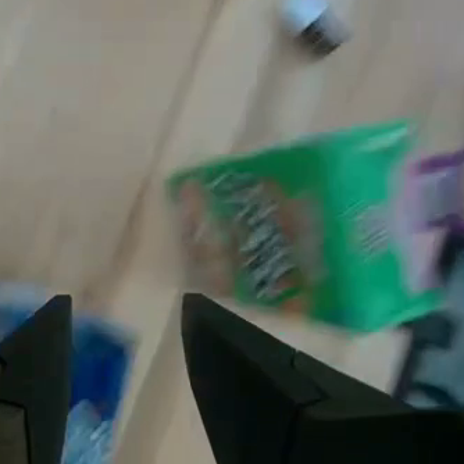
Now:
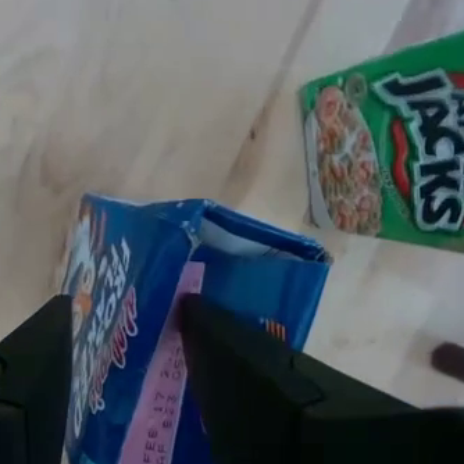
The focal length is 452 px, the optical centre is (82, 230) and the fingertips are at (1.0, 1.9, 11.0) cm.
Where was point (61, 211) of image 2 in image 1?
out of view
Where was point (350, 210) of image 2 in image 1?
[210, 280]
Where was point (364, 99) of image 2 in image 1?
[207, 195]
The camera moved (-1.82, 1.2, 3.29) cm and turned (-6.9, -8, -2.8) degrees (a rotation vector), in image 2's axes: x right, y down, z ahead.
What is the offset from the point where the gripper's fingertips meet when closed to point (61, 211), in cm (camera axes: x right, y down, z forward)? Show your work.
Match in image 1: out of view, so can't triangulate
Depth by eye ~ 21.0 cm
Right of the camera = (x - centre x) * depth / focal length = (61 - 82) * 21.0 / 452 = -1.0 cm
Down from the camera = (y - centre y) * depth / focal length = (211 - 230) * 21.0 / 452 = -0.9 cm
From the fingertips = (right, down, depth) - fingertips = (-1.0, -0.9, 21.0) - (1.0, 1.9, 11.0) = (-2.0, -2.8, 10.0) cm
Between the fingers? no
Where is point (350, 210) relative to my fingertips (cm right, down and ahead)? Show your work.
Match in image 1: (210, 280)
Lens distortion: small
Corrected for the turn = (210, 280) rotated by (6.9, 8, 2.8) degrees = (279, 234)
Disparity in x = 279 - 350 = -71 px
Pixels from centre = 279 - 82 = 197 px
Depth = (focal length * move right - pixels from centre * move ahead) / disparity = (452 * (-1.82) - 197 * 3.29) / (-71) = (-822.64 - 648.13) / (-71) = -1470.77 / (-71) = 20.7 cm
Right of the camera = (x - centre x) * depth / focal length = (350 - 82) * 20.7 / 452 = 12.3 cm
Down from the camera = (y - centre y) * depth / focal length = (210 - 230) * 20.7 / 452 = -0.9 cm
From the fingertips = (right, down, depth) - fingertips = (12.3, -0.9, 20.7) - (1.0, 1.9, 11.0) = (11.3, -2.8, 9.7) cm
Between the fingers? no
